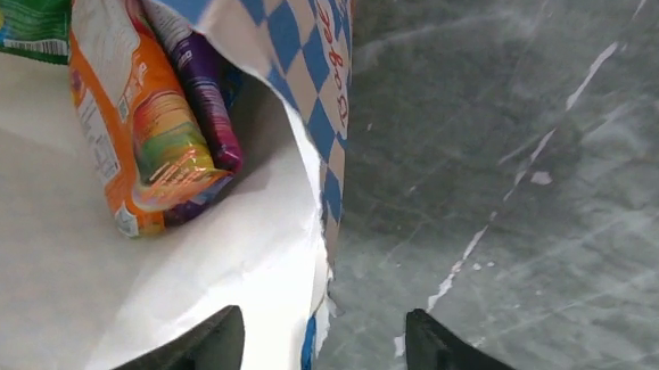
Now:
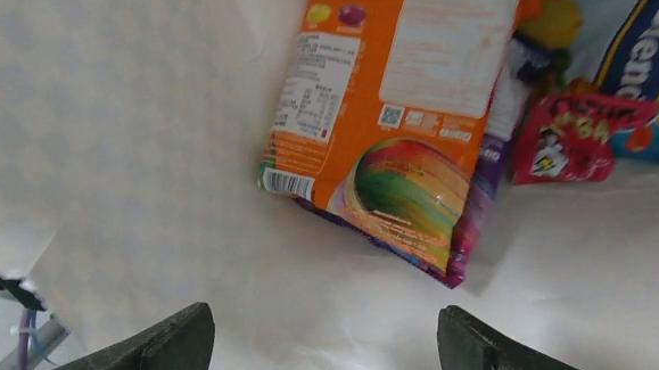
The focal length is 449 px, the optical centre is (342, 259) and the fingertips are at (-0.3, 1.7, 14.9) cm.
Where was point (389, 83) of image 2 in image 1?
[109, 93]
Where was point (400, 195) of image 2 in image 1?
[158, 151]
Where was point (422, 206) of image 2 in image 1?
[171, 142]
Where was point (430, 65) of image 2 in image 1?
[105, 53]
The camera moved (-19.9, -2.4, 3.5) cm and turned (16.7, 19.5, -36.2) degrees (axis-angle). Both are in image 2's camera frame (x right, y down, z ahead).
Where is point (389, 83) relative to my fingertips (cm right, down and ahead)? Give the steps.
In image 1: (109, 93)
Lens distortion: small
Corrected for the turn = (109, 93) rotated by (-16.7, -19.5, 36.2) degrees = (54, 44)
Disparity in x = 54 - 389 = -335 px
Pixels from centre = 54 - 342 = -288 px
Depth = (focal length · move right - pixels from centre · move ahead) / disparity = (449 · (-19.9) - (-288) · 3.5) / (-335) = (-8935.1 - (-1008)) / (-335) = -7927.1 / (-335) = 23.7 cm
Right of the camera = (x - centre x) · depth / focal length = (389 - 342) · 23.7 / 449 = 2.5 cm
Down from the camera = (y - centre y) · depth / focal length = (83 - 259) · 23.7 / 449 = -9.3 cm
From the fingertips = (right, down, depth) - fingertips = (2.5, -9.3, 23.7) - (-0.3, 1.7, 14.9) = (2.8, -11.0, 8.8) cm
Between the fingers? no
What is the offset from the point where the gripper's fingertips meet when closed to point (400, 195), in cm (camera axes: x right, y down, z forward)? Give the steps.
In image 1: (158, 151)
Lens distortion: small
Corrected for the turn = (158, 151) rotated by (-16.7, -19.5, 36.2) degrees = (54, 121)
Disparity in x = 54 - 400 = -346 px
Pixels from centre = 54 - 342 = -288 px
Depth = (focal length · move right - pixels from centre · move ahead) / disparity = (449 · (-19.9) - (-288) · 3.5) / (-346) = (-8935.1 - (-1008)) / (-346) = -7927.1 / (-346) = 22.9 cm
Right of the camera = (x - centre x) · depth / focal length = (400 - 342) · 22.9 / 449 = 3.0 cm
Down from the camera = (y - centre y) · depth / focal length = (195 - 259) · 22.9 / 449 = -3.3 cm
From the fingertips = (right, down, depth) - fingertips = (3.0, -3.3, 22.9) - (-0.3, 1.7, 14.9) = (3.3, -5.0, 8.0) cm
Between the fingers? no
